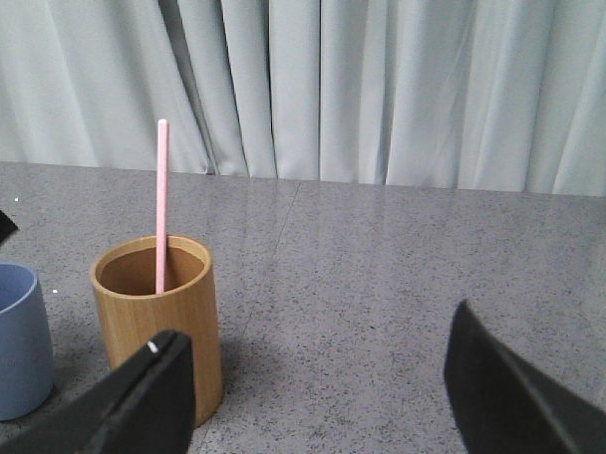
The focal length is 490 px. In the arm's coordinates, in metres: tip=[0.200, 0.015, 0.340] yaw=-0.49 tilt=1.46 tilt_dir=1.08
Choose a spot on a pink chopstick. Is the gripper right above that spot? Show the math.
Pink chopstick: at (162, 124)
Where the gripper would land: below the image
Offset right in the image ≈ -0.114 m
Offset up in the image ≈ 0.278 m
Image right, in the arm's axes = (cos(yaw), sin(yaw)) = (cos(-0.49), sin(-0.49)) = (0.882, -0.471)
Image up, in the arm's axes = (-sin(yaw), cos(yaw)) = (0.471, 0.882)
Move = offset right × image right + offset up × image up = -0.114 × (0.882, -0.471) + 0.278 × (0.471, 0.882) = (0.030, 0.299) m
Goal = tip + move = (0.200, 0.015) + (0.030, 0.299) = (0.230, 0.314) m
Distance to move = √(0.030² + 0.299²) = 0.301 m
Lined up (within 0.02 m)? 0.301 ≥ 0.02, so no
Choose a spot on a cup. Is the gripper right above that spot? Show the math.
Cup: at (21, 336)
Where the gripper would land: below the image
Offset right in the image ≈ -0.213 m
Offset up in the image ≈ 0.190 m
Image right, in the arm's axes = (cos(yaw), sin(yaw)) = (cos(-0.49), sin(-0.49)) = (0.882, -0.471)
Image up, in the arm's axes = (-sin(yaw), cos(yaw)) = (0.471, 0.882)
Move = offset right × image right + offset up × image up = -0.213 × (0.882, -0.471) + 0.190 × (0.471, 0.882) = (-0.098, 0.268) m
Goal = tip + move = (0.200, 0.015) + (-0.098, 0.268) = (0.102, 0.283) m
Distance to move = √((-0.098)² + 0.268²) = 0.285 m
Lined up (within 0.02 m)? 0.285 ≥ 0.02, so no
